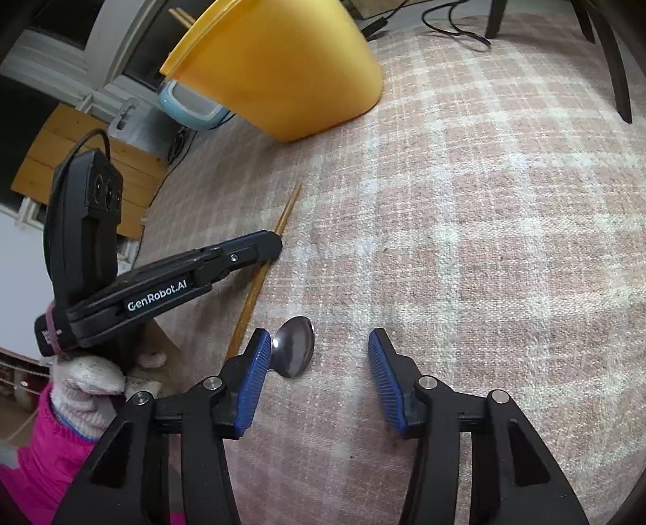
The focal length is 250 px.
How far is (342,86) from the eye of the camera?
152 mm

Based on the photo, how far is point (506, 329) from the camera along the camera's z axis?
0.286ft

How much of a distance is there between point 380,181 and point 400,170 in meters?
0.01

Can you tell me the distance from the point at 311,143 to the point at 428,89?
11.0 cm

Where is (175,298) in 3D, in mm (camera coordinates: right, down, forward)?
(-74, 18, 111)

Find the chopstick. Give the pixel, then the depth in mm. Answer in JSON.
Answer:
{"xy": [286, 212], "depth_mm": 191}

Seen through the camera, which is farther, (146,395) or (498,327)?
(498,327)

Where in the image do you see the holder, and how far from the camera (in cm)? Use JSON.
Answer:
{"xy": [283, 70], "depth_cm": 13.6}

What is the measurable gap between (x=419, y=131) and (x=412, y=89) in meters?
0.05

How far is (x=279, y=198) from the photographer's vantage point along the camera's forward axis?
0.674 feet

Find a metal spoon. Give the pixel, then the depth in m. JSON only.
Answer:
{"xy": [294, 352], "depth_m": 0.144}

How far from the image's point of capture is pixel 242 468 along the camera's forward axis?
0.471 feet

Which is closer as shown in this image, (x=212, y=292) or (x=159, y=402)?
(x=159, y=402)

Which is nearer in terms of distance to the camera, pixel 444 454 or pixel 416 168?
pixel 444 454

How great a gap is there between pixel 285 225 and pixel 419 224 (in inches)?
3.98

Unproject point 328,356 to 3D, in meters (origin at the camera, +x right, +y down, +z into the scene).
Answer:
(0.003, 0.053, 0.136)

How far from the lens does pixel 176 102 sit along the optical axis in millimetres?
318

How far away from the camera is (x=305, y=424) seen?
129 mm

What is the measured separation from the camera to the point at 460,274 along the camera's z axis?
0.354ft

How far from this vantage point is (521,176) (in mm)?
98
